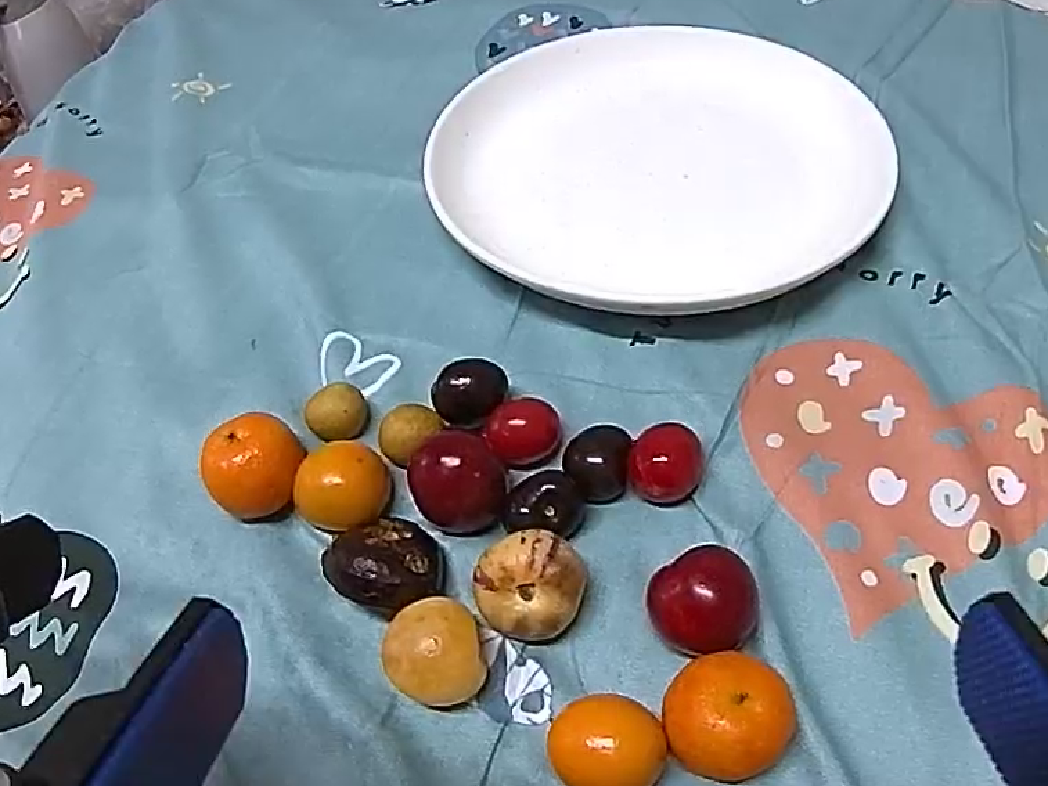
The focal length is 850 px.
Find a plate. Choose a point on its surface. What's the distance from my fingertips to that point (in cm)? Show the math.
Where the fingertips would meet: at (614, 597), depth ≈ 12.9 cm
Plate: at (658, 166), depth ≈ 47.5 cm
Forward = object depth - fingertip depth = 47.5 - 12.9 = 34.6 cm
Right of the fingertips ≈ 2.8 cm
Down from the fingertips ≈ -14.8 cm
Straight-line distance = √(forward² + right² + down²) = √(34.6² + 2.8² + (-14.8)²) = 37.7 cm
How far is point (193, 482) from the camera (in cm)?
35.6
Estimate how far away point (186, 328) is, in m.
0.42
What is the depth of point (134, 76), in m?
0.59
